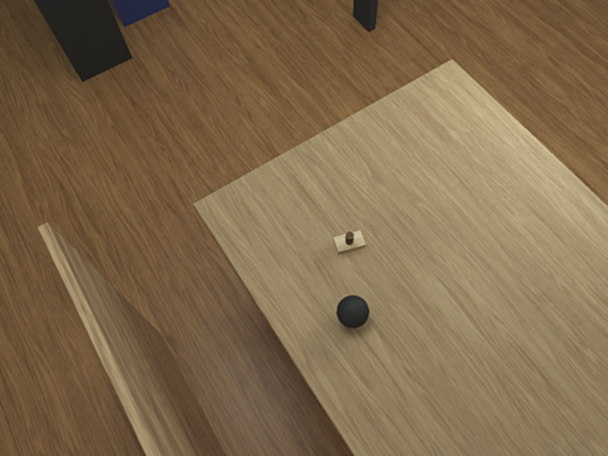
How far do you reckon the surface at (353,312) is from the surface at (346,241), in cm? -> about 17.5 cm
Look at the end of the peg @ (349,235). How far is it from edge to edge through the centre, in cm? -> about 1.8 cm
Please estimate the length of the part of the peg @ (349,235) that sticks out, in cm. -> about 3.1 cm
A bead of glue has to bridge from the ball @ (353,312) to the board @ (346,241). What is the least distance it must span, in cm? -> about 11.1 cm
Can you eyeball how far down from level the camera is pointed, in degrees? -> about 63 deg
